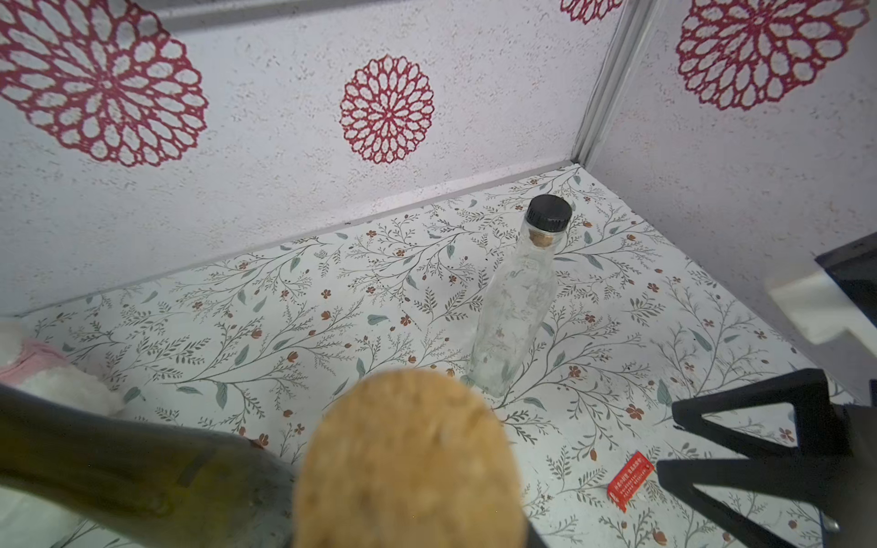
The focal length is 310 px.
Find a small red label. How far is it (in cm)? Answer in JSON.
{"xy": [637, 469], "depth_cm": 34.9}
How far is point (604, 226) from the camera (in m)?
0.58
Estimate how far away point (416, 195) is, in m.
0.67
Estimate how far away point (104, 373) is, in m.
0.44
